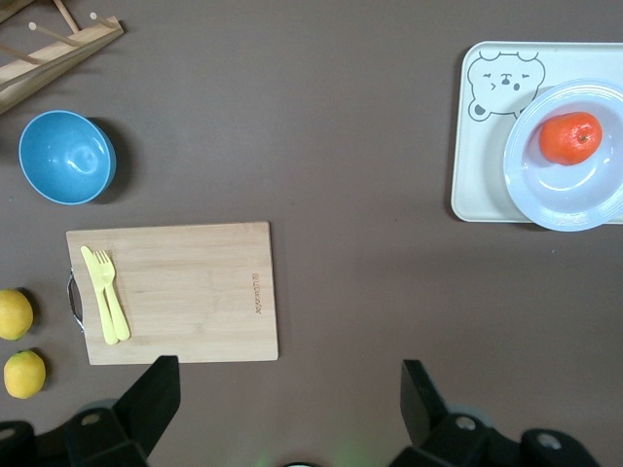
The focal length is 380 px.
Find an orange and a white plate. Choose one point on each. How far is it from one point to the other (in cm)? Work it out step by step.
Orange: at (569, 138), depth ≈ 52.5 cm
White plate: at (481, 198), depth ≈ 59.5 cm
Gap in the image plane ≈ 12.2 cm
Depth gap = 59.5 - 52.5 = 7.0 cm
Distance = √(gap in the image plane² + depth gap²) = √(12.2² + 7.0²) = 14.1 cm
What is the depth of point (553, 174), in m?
0.59
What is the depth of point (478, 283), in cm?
62.5
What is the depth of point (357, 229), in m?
0.61
